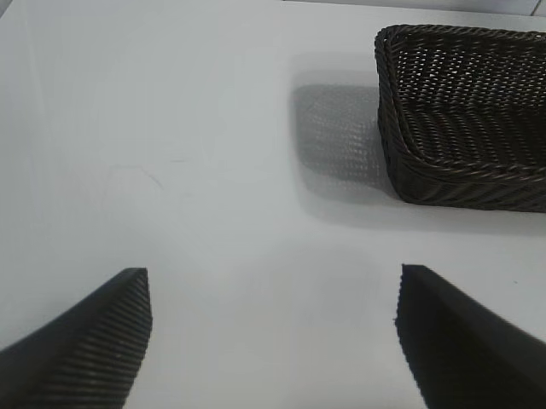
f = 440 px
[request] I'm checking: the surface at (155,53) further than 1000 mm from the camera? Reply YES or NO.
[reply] NO.
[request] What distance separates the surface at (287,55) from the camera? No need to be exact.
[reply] About 579 mm.
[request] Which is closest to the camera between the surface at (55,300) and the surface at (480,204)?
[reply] The surface at (55,300).
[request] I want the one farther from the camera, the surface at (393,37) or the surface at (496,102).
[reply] The surface at (496,102).
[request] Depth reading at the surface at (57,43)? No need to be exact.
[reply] About 559 mm.
